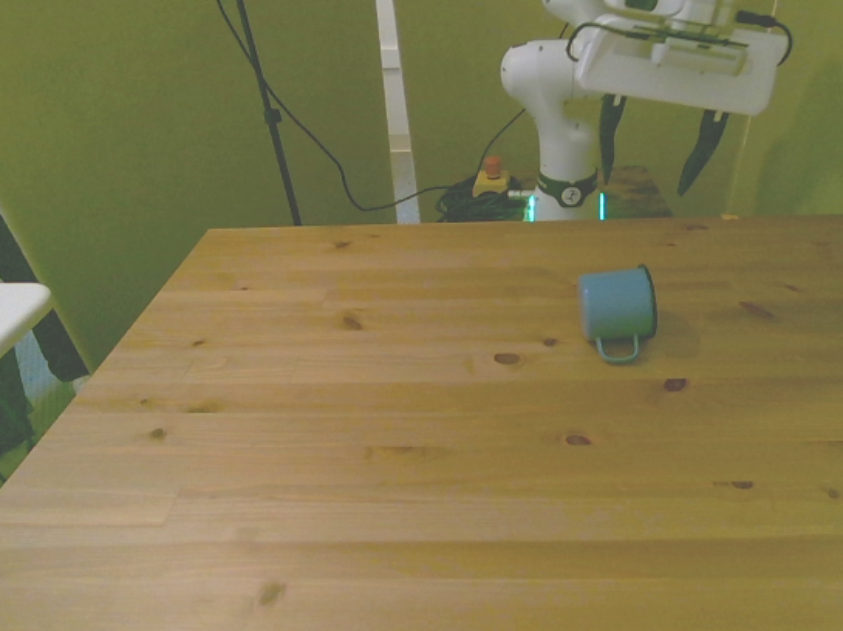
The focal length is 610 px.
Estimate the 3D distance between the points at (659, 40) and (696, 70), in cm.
4.9
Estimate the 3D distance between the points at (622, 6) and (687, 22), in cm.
6.2
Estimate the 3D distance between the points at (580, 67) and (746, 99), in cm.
17.3
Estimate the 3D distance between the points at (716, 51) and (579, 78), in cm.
13.7
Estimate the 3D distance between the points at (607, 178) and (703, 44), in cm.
16.4
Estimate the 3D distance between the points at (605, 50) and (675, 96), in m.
0.087
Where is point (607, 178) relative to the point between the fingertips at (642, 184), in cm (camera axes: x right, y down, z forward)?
-4.3, -0.5, -1.2
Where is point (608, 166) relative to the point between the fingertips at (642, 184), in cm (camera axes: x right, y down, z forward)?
-4.2, -1.8, -1.9
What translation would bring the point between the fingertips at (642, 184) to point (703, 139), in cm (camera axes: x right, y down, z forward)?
5.4, -4.3, -3.7
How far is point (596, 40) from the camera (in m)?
0.600
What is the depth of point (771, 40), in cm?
59.8
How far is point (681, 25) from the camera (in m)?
0.585
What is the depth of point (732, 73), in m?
0.613
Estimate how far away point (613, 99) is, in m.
0.637
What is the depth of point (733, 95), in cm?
62.2
